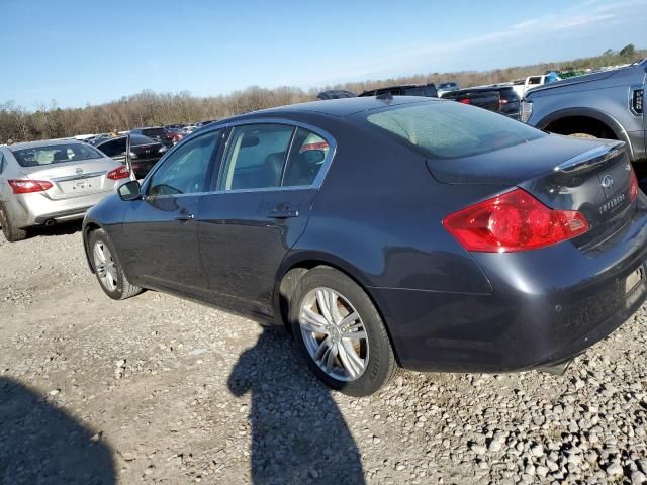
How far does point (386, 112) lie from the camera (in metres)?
3.05

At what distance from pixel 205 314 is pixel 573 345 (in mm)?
3012

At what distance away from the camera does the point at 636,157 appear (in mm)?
5469

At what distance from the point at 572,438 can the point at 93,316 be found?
13.3 feet

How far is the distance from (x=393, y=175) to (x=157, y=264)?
2.41m

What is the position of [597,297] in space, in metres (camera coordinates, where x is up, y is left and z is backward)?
(-0.24, -1.22, -2.21)

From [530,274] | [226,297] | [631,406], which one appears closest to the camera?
[530,274]

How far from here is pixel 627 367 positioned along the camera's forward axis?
279 centimetres

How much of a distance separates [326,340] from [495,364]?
993 mm

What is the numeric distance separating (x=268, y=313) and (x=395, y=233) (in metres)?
1.20

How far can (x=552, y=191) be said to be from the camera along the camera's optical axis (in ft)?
7.22

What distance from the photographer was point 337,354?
2.85 meters

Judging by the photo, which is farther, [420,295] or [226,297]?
[226,297]

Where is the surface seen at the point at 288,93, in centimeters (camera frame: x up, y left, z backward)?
(2357, 551, -7900)

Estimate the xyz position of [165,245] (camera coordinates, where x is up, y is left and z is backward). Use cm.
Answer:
(-2, 124, -392)

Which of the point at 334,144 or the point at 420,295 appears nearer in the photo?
the point at 420,295

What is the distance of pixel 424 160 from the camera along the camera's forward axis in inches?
97.6

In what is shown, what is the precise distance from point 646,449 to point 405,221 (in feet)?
4.71

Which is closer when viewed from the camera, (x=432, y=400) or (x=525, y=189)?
(x=525, y=189)

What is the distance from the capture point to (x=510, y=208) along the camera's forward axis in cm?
214

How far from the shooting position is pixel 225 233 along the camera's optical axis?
10.8 feet

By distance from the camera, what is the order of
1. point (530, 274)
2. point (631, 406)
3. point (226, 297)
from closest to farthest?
point (530, 274) < point (631, 406) < point (226, 297)

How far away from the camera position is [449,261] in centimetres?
221
